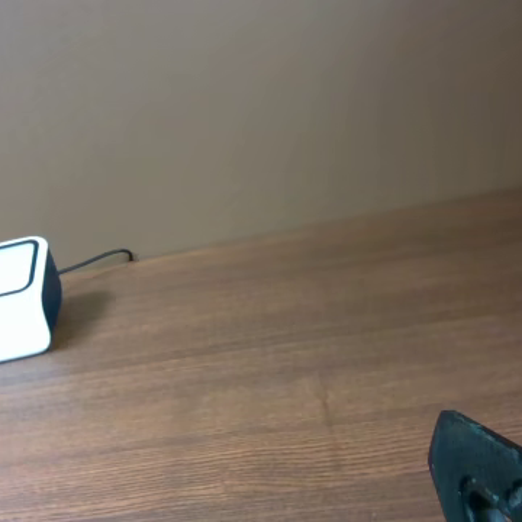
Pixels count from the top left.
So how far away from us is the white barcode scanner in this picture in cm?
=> 46.3 cm.
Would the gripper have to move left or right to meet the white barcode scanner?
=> Left.
